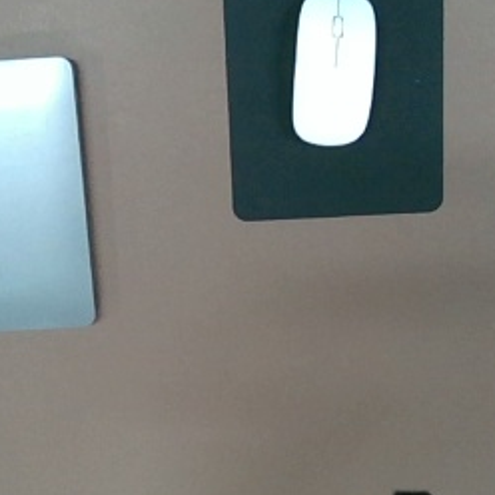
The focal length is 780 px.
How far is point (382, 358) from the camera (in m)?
0.635
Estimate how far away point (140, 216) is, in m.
0.613
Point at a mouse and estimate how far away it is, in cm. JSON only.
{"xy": [336, 18], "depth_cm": 55.7}
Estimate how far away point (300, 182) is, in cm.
60.6
